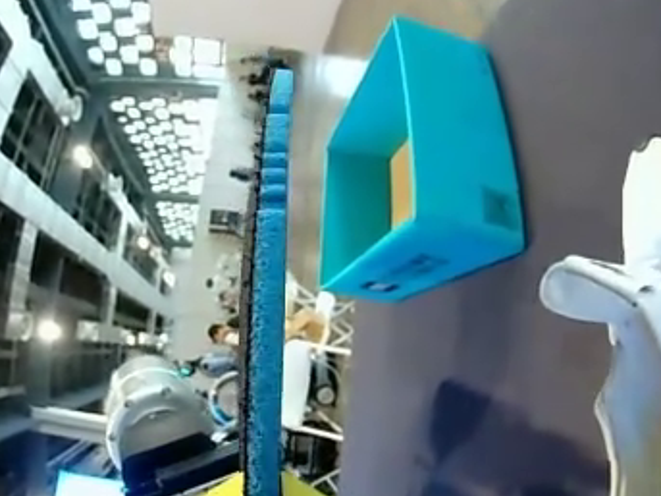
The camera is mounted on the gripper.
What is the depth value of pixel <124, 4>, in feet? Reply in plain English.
The camera is separated from pixel <124, 4> by 16.2 ft.
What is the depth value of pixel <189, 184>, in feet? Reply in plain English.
The camera is separated from pixel <189, 184> by 24.5 ft.
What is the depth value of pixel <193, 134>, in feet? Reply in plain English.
The camera is separated from pixel <193, 134> by 23.6 ft.
